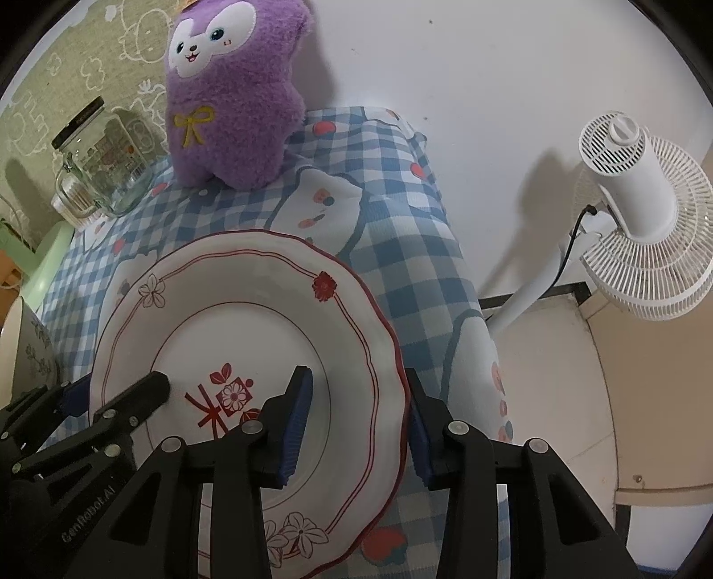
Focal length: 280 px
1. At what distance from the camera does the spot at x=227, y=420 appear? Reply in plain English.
That's 4.7 in.
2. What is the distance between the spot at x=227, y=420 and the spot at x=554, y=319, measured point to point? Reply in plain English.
Estimated: 44.3 in.
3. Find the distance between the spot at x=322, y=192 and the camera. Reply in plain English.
Its depth is about 7.2 in.
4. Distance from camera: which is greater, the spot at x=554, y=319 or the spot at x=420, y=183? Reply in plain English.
Looks like the spot at x=554, y=319.
